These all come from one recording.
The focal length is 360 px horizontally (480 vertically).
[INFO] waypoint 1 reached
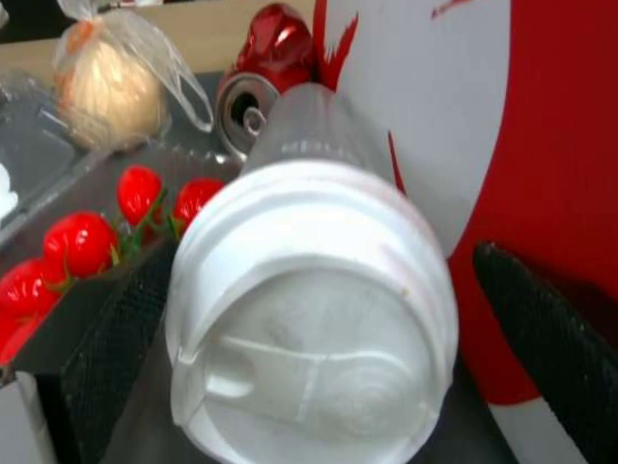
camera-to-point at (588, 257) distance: 9.6cm
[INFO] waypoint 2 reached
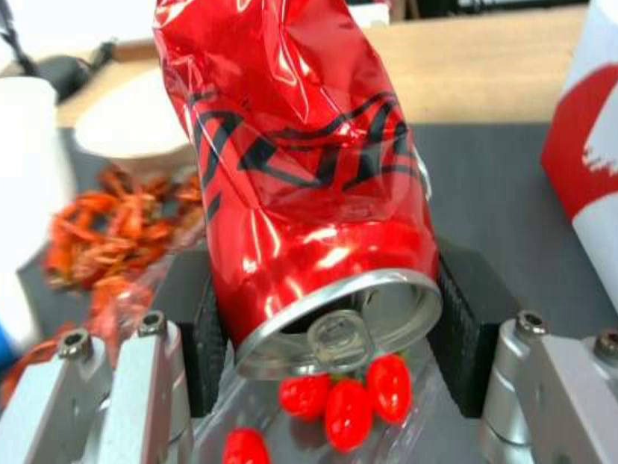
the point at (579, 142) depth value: 27.9cm
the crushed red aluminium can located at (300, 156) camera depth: 9.7cm
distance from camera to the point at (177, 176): 38.4cm
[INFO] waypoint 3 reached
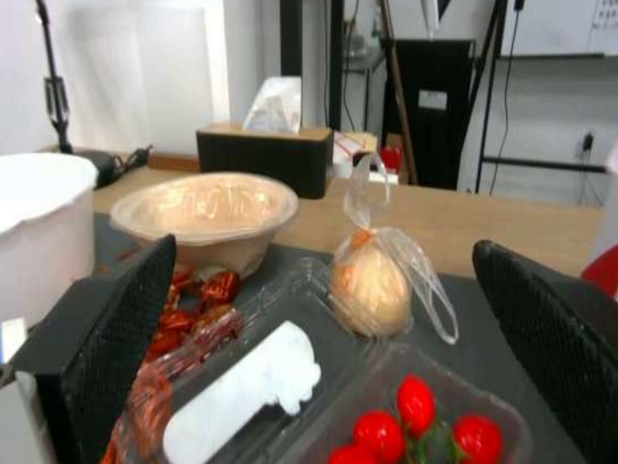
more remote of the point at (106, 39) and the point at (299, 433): The point at (106, 39)
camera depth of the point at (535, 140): 234.2cm
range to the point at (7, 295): 31.9cm
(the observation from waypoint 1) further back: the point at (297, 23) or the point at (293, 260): The point at (297, 23)
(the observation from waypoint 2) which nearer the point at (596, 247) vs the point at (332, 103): The point at (332, 103)
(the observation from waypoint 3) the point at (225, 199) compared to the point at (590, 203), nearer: The point at (225, 199)
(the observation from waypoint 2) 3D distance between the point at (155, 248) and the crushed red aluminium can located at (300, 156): 27.6cm
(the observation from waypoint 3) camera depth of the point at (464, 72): 230.7cm
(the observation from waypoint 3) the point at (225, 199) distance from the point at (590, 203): 267.6cm
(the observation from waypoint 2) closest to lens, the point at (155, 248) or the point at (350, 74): The point at (350, 74)
